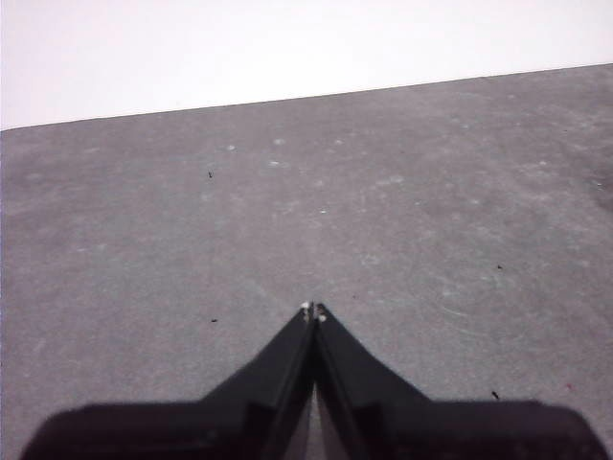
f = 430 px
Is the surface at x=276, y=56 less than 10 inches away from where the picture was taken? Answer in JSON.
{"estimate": false}

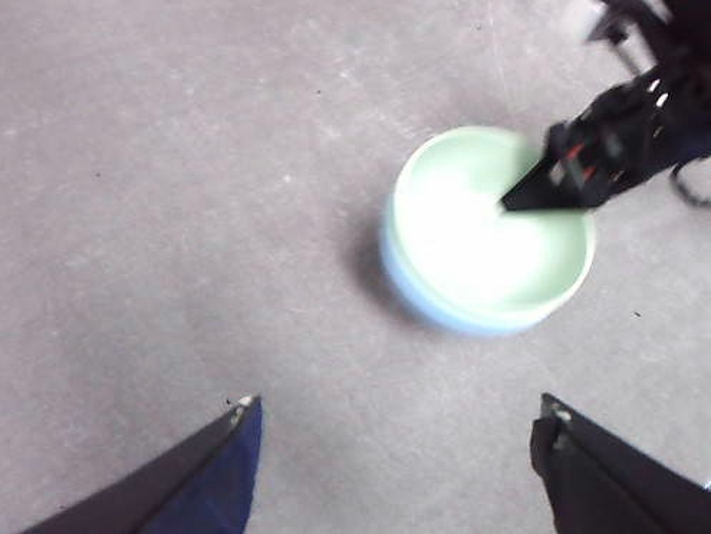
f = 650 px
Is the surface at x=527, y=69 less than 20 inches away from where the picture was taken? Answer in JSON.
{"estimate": false}

